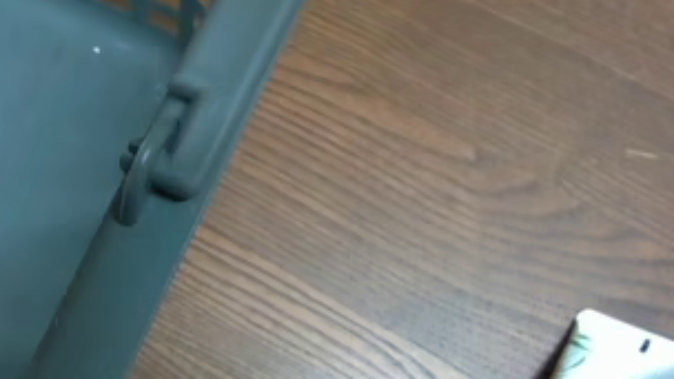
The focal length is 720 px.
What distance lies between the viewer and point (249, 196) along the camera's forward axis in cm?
42.0

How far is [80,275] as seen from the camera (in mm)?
127

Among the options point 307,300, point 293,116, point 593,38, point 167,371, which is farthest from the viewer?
point 593,38

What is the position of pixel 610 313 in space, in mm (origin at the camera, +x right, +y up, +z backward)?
(152, -71, -438)

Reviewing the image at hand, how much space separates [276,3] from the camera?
5.64 inches

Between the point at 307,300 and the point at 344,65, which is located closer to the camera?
the point at 307,300

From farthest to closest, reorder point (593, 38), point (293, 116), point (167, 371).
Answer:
point (593, 38), point (293, 116), point (167, 371)

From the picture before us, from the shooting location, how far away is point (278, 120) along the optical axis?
0.436 metres

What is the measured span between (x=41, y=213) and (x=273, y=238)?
13.1 centimetres

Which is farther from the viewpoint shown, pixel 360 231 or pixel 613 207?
pixel 613 207

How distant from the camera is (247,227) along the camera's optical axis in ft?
1.359

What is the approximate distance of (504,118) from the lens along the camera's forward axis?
0.461m

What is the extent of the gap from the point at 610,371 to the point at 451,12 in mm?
231

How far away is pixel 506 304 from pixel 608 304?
5.9 centimetres

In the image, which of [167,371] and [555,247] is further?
[555,247]

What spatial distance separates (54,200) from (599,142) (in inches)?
12.78

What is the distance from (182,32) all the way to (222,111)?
0.868 ft

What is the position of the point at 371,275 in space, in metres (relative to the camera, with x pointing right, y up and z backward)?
(0.018, -0.049, -0.419)

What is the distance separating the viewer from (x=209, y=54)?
0.137 meters

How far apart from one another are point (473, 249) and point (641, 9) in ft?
0.651

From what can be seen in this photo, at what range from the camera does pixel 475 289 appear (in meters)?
0.428

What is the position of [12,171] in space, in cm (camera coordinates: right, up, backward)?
(-17.8, 1.0, -37.3)

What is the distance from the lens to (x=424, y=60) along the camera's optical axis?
1.519 feet
